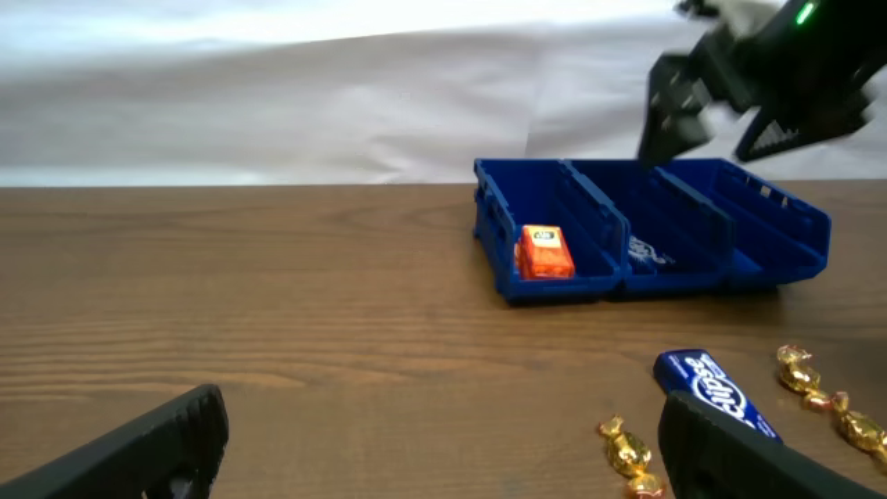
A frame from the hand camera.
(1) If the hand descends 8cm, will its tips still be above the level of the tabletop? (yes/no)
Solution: yes
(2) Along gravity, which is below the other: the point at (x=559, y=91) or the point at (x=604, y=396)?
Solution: It's the point at (x=604, y=396).
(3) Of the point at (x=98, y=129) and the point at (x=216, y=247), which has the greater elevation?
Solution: The point at (x=98, y=129) is higher.
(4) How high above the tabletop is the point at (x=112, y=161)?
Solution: It's 3.7cm up.
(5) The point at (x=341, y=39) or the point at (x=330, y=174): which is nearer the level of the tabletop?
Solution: It's the point at (x=330, y=174).
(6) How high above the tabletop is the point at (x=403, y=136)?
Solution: Its height is 7.2cm.
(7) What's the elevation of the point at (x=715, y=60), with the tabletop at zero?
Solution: It's 21.2cm up.
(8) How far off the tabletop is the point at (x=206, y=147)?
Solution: Its height is 5.6cm.
